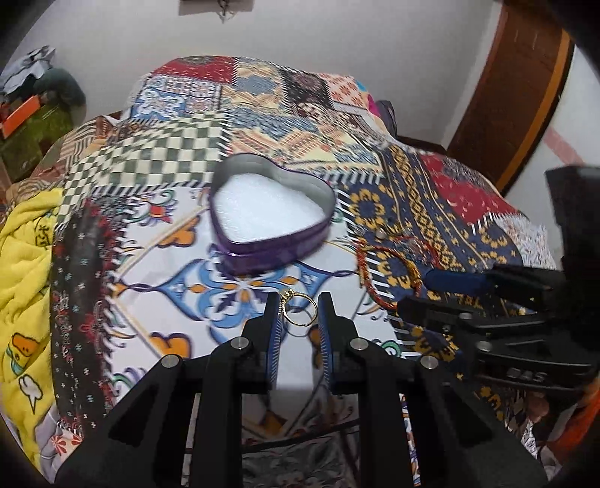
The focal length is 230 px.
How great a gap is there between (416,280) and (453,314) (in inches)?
2.91

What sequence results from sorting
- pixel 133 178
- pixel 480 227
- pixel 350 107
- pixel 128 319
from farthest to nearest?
pixel 350 107 > pixel 480 227 > pixel 133 178 > pixel 128 319

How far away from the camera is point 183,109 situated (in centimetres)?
41.5

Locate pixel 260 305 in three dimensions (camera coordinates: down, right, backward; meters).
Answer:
(0.039, -0.025, -0.138)

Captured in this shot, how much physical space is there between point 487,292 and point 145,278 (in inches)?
9.43

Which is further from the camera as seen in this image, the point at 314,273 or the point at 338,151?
the point at 338,151

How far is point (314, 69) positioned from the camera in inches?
45.58

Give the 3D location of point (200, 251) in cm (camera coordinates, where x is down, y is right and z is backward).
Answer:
(0.7, -7.3, -15.7)

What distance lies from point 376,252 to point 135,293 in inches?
7.36

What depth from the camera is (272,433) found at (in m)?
0.086

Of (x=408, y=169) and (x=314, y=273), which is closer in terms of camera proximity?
(x=314, y=273)

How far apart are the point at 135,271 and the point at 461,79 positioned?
2.367 metres

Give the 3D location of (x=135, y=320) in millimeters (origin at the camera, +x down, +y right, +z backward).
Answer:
(49, -103, -111)

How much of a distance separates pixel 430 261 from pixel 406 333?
86mm

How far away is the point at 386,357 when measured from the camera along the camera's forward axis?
0.071 meters

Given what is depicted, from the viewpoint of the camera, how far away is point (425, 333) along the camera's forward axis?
0.454 ft

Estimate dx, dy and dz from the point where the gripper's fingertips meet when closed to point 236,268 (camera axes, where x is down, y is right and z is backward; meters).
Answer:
(-0.017, -0.042, -0.016)

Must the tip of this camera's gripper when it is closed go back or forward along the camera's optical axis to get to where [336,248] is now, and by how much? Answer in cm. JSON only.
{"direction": "forward", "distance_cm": 5.3}

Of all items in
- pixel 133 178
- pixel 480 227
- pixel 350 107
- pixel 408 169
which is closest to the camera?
pixel 133 178

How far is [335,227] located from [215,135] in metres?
0.160

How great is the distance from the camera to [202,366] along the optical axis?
69mm

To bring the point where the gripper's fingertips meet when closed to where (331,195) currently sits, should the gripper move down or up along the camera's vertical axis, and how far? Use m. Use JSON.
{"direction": "up", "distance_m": 0.072}

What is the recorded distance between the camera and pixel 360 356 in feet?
0.240

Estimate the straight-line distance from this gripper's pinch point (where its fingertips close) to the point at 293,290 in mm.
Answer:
21

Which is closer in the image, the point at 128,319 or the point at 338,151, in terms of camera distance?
the point at 128,319

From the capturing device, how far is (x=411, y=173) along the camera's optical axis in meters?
0.260

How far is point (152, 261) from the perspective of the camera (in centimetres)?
13.7
